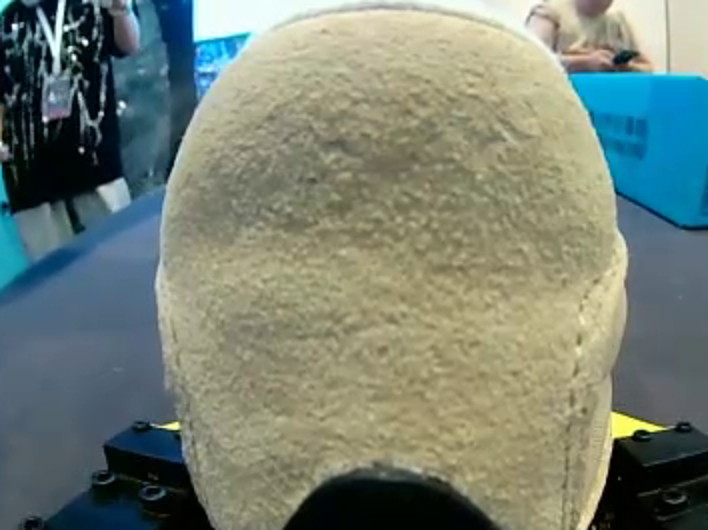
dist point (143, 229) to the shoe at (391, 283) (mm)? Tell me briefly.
The real-world distance between point (143, 229) and the shoe at (391, 283) is approximately 440 millimetres.
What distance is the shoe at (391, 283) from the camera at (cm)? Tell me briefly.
Measured from the camera, the shoe at (391, 283) is 5.3 centimetres away.
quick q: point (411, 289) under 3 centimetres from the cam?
nope
